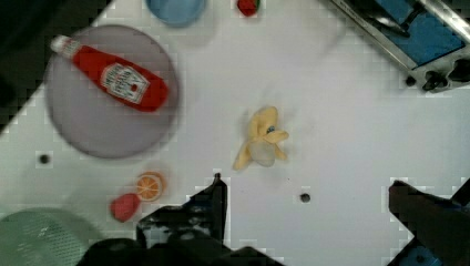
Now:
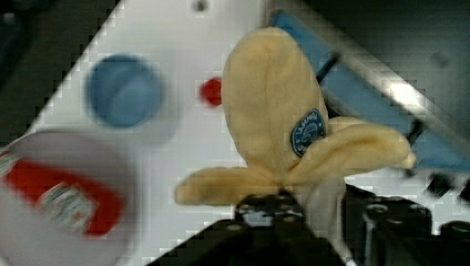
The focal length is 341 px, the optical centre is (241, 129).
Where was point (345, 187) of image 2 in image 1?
on the gripper
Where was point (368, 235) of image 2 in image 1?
on the gripper
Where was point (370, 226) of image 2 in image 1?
on the gripper
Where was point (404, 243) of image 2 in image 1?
on the gripper
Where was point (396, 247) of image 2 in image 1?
on the gripper
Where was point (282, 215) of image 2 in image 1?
on the gripper
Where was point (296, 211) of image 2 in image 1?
on the gripper
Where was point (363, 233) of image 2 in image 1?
on the gripper
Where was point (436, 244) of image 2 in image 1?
on the gripper
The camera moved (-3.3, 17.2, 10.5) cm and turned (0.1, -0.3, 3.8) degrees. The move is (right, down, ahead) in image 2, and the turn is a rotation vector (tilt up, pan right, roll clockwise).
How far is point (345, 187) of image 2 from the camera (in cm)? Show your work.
In image 1: it moves with the camera, so can't triangulate
Depth by eye ≈ 15.2 cm
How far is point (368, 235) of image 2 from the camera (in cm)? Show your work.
In image 1: it moves with the camera, so can't triangulate
Depth by eye ≈ 12.7 cm
